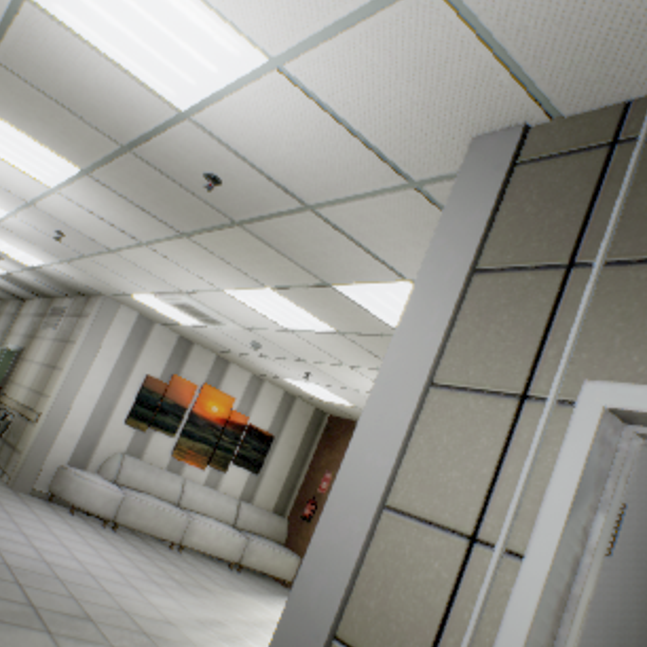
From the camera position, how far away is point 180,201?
5.39 meters

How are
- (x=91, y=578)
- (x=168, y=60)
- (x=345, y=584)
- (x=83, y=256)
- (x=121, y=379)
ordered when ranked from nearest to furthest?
(x=345, y=584)
(x=168, y=60)
(x=91, y=578)
(x=83, y=256)
(x=121, y=379)

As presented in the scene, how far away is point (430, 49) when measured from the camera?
2.73m

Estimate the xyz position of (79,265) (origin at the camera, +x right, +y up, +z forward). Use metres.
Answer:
(-3.40, 0.78, 9.29)

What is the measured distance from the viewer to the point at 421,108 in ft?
10.2

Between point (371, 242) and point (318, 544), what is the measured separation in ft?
8.25

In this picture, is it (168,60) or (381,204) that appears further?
(381,204)

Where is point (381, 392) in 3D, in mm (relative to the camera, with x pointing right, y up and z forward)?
(232, -291, 2772)

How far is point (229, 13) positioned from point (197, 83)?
686mm

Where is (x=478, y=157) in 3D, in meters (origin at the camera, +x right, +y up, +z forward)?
(0.67, 0.71, 3.04)

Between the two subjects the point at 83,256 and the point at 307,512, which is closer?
the point at 83,256

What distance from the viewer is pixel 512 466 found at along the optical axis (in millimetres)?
2177

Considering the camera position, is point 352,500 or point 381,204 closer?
point 352,500

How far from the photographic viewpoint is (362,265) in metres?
5.13

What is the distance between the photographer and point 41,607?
4961 millimetres

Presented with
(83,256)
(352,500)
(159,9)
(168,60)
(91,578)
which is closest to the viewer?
(352,500)

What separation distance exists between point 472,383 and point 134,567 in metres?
6.76

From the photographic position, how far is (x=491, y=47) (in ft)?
8.58

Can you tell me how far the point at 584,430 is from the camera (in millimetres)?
2002

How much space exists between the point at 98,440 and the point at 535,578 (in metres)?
9.83

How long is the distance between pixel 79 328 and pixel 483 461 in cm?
993

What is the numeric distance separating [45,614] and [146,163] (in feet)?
11.3

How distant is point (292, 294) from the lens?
6.58 meters
